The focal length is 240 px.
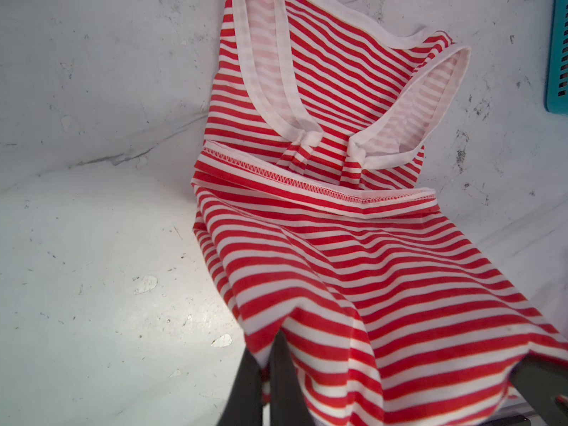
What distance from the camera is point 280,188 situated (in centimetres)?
20.3

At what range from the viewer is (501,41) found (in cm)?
33.1

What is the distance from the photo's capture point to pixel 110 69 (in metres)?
0.174

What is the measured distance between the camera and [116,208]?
180mm

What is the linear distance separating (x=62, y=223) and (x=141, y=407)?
6.12 inches

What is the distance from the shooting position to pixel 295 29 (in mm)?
213

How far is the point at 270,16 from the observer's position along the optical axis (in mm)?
200

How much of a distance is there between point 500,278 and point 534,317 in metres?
0.036

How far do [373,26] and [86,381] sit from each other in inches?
15.40

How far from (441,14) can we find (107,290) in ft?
1.451

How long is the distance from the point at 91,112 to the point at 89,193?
2.26 inches

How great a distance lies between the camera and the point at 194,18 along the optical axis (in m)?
0.193

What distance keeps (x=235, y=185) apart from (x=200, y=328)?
0.406ft

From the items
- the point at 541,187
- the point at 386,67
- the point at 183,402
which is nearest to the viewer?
the point at 183,402

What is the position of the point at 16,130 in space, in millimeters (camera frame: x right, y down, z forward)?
(-189, -55, 156)

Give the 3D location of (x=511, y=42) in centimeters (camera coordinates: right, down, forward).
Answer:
(30.7, -21.7, 33.9)

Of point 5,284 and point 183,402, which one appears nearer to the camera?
point 5,284

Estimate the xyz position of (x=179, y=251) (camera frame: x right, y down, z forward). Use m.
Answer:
(-0.090, 0.030, 0.199)

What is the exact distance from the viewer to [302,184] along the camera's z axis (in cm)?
20.8

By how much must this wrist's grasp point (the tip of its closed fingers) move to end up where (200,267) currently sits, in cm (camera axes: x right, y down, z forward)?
(-6.9, -0.4, 11.0)

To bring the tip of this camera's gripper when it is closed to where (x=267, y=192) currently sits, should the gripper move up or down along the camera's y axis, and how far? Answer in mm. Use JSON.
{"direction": "up", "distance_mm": 66}

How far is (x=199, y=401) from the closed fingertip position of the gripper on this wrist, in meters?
0.176

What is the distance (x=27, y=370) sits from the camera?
0.166 m

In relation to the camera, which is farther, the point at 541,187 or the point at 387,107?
the point at 541,187

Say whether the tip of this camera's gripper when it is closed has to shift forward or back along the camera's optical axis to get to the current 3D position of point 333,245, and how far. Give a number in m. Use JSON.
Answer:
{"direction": "forward", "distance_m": 0.109}

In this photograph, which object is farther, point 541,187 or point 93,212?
point 541,187

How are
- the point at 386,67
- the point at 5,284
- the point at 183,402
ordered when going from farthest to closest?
the point at 386,67, the point at 183,402, the point at 5,284
